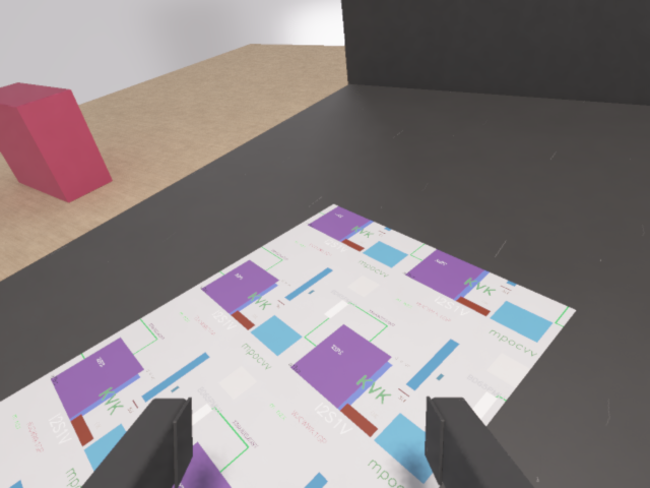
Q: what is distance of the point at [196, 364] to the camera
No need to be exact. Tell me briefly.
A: About 255 mm from the camera.
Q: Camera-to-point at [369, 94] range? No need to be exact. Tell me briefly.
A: Its depth is about 639 mm.
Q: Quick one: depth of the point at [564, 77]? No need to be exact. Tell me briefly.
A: 528 mm.
